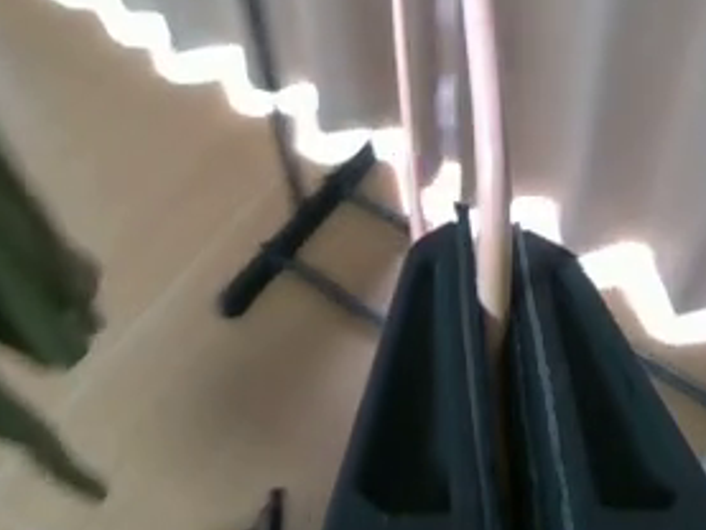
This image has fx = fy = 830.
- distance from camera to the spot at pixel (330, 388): 1.16 metres
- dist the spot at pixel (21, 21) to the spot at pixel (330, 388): 0.94 metres
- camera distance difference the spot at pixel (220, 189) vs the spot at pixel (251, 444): 0.21 metres
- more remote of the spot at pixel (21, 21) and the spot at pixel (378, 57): the spot at pixel (21, 21)
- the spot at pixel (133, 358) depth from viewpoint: 1.22 metres
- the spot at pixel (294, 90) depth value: 1.26 metres
